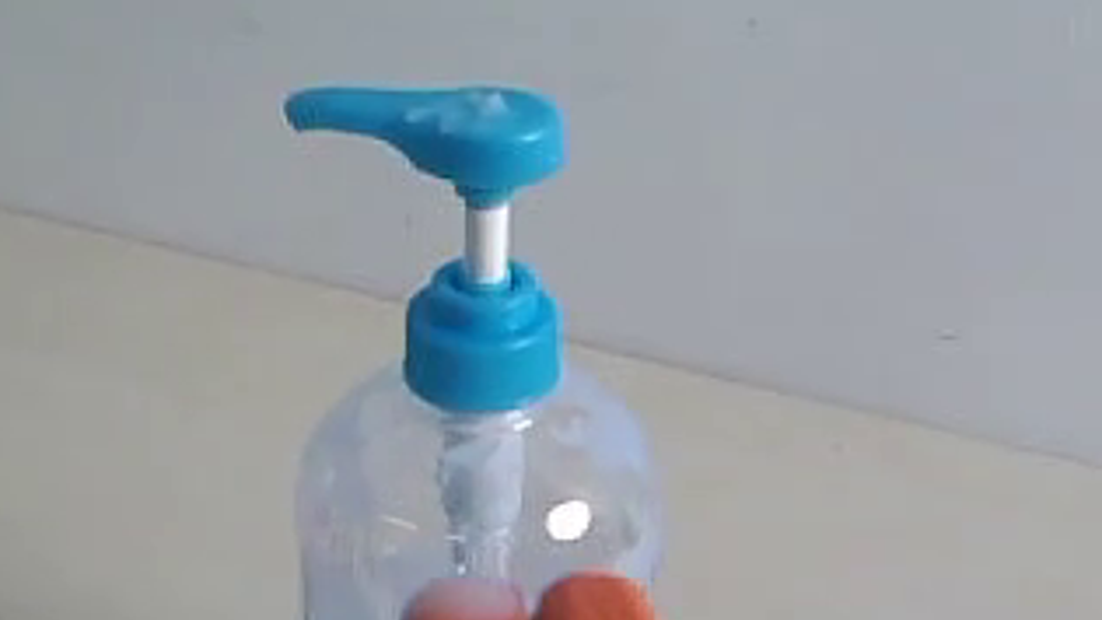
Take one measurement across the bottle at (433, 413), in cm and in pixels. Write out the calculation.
Physical span ≈ 6.7 cm
Edge pixels: (327, 416), (628, 408)
Apparent span = √((628 - 327)² + (416 - 408)²) = 301 px
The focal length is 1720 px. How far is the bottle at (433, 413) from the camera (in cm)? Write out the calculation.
Depth = focal length · physical span / apparent span = 1720 · 6.7 / 301 = 38.3 cm
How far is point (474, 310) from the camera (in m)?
0.353
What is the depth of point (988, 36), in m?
0.598
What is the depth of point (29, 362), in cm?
72.3
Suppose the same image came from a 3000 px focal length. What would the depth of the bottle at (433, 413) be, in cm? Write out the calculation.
Depth = focal length · physical span / apparent span = 3000 · 6.7 / 301 = 66.8 cm
